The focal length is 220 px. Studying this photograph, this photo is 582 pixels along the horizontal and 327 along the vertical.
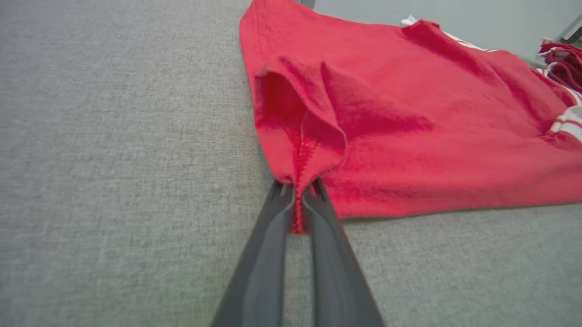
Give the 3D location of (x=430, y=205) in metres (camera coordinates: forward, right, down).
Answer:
(0.128, 0.082, 0.029)

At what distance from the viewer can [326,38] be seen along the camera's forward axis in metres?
0.229

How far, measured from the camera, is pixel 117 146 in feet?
0.364

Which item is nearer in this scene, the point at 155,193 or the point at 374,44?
the point at 155,193

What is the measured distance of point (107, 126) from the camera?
11.7cm

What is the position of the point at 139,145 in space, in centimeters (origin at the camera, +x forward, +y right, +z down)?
(11.4, -7.9, -0.6)

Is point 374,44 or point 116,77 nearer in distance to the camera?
point 116,77

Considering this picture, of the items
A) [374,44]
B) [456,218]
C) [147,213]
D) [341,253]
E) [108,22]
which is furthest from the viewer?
[374,44]

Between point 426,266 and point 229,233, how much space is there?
99 mm

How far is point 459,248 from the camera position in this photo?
118 mm

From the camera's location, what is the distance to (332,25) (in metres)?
0.254

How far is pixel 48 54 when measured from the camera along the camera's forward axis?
14.2 cm

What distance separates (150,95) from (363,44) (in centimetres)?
21.4

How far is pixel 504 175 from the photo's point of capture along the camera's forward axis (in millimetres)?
143

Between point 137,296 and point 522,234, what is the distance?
210mm

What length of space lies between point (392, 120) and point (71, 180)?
0.177 m

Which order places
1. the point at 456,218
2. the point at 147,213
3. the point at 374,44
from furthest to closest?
1. the point at 374,44
2. the point at 456,218
3. the point at 147,213

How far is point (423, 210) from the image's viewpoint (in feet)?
0.414

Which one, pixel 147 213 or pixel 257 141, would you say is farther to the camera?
pixel 257 141

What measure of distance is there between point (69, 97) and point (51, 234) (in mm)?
84

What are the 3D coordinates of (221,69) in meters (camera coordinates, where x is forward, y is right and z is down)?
(0.162, -0.051, -0.064)

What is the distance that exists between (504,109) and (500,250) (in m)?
0.163

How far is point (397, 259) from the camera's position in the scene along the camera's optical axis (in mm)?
108
